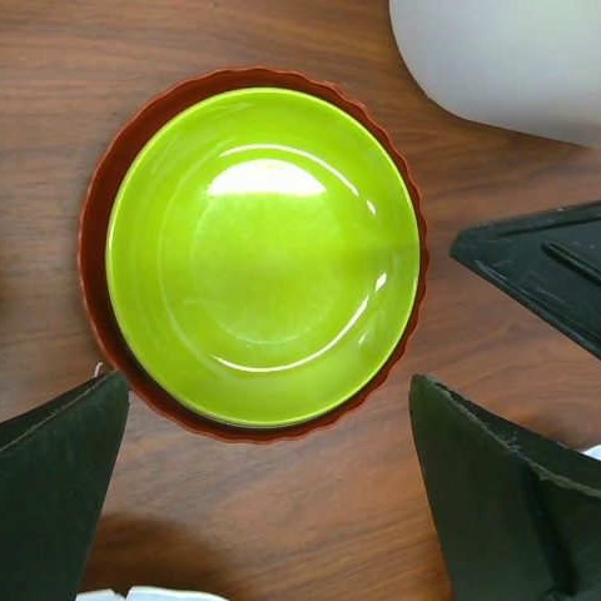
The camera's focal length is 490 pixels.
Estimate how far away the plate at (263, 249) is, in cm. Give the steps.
Physical size: about 14.9 cm
Edges: (262, 88), (262, 426)
Size in the image = 426 - 88 = 338 px
Depth = focal length * physical size / size in the image = 490 * 14.9 / 338 = 21.6 cm
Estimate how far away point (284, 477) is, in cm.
25.6
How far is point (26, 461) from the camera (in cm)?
9.1
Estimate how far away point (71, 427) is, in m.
0.109
